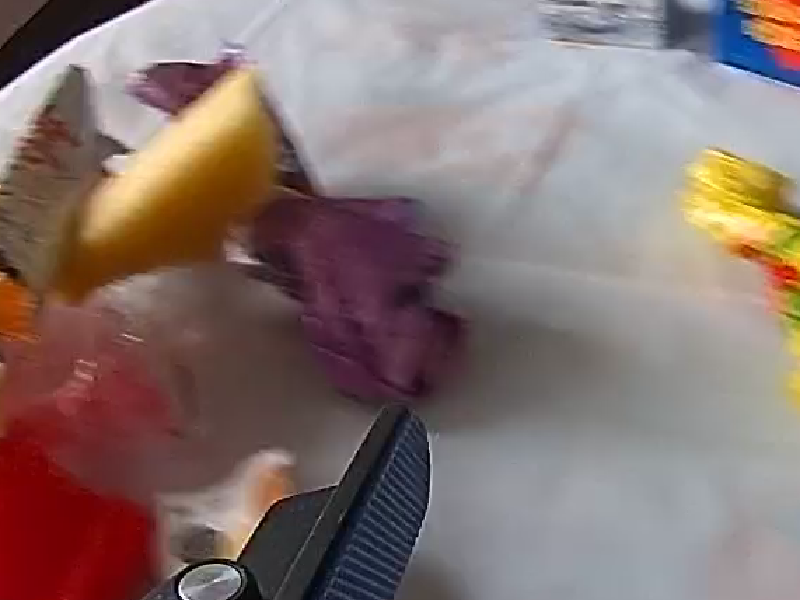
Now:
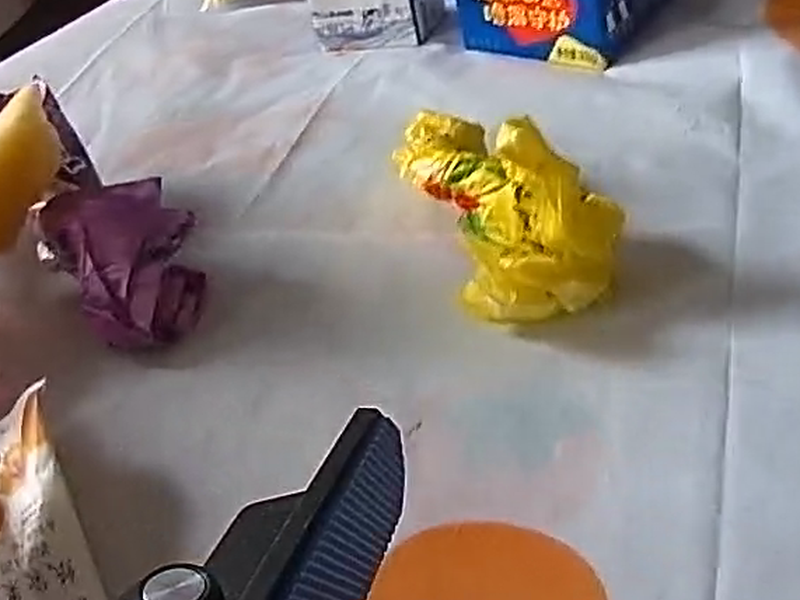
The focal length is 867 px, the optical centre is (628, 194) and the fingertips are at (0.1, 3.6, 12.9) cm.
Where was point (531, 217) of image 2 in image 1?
out of view
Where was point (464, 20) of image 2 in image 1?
[719, 30]
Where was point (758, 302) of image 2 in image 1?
out of view
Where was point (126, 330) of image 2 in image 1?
[373, 381]
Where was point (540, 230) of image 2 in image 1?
out of view
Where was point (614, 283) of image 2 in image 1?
out of view
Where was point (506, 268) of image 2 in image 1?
out of view
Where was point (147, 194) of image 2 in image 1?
[396, 216]
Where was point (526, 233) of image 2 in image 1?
out of view
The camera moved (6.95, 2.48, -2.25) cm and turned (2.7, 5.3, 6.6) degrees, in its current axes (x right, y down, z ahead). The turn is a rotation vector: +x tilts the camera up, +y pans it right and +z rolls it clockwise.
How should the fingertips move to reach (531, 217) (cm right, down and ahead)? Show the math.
Same point in image 1: out of view, so can't triangulate
Depth by eye: about 21.2 cm
Right of the camera = (x - centre x) * depth / focal length = (531 - 628) * 21.2 / 867 = -2.4 cm
Down from the camera = (y - centre y) * depth / focal length = (217 - 194) * 21.2 / 867 = 0.6 cm
Offset = (right, down, depth) - fingertips = (-2.4, 0.6, 21.2) - (0.1, 3.6, 12.9) = (-2.5, -3.0, 8.3) cm
Between the fingers? no
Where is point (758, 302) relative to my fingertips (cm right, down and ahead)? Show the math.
Same point in image 1: out of view, so can't triangulate
Depth by eye: about 22.1 cm
Right of the camera = (x - centre x) * depth / focal length = (758 - 628) * 22.1 / 867 = 3.3 cm
Down from the camera = (y - centre y) * depth / focal length = (302 - 194) * 22.1 / 867 = 2.8 cm
Offset = (right, down, depth) - fingertips = (3.3, 2.8, 22.1) - (0.1, 3.6, 12.9) = (3.2, -0.8, 9.2) cm
Between the fingers? no
